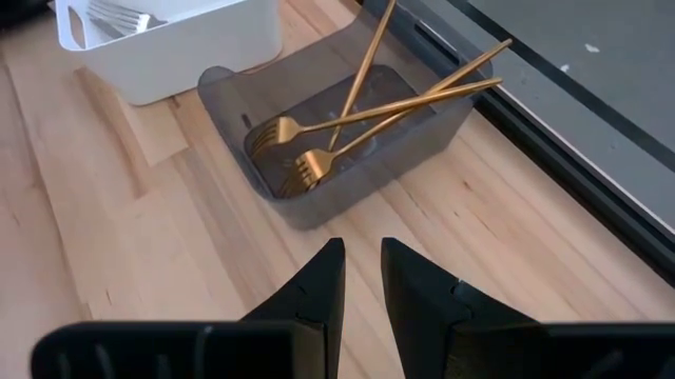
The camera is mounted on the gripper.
Specify the displacement of the fingertips to the grey bin located at (432, 126), resolved along the gripper's left-right, up-down and forward-back axes. -> 61 mm right, 13 mm up, 156 mm forward
